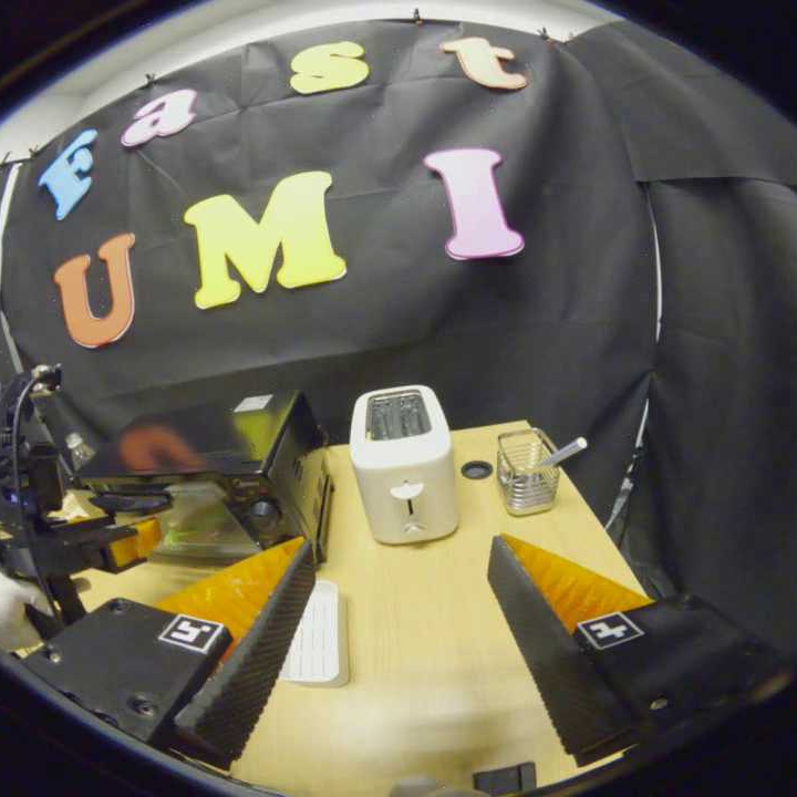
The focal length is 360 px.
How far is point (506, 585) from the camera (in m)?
0.111
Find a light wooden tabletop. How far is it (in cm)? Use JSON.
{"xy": [438, 620], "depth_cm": 31.8}
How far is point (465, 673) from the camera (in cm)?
24.6
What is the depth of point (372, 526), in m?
0.434
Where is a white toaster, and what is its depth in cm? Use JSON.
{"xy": [402, 465], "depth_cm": 38.4}
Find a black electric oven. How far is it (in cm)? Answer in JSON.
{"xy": [206, 476], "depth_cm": 33.6}
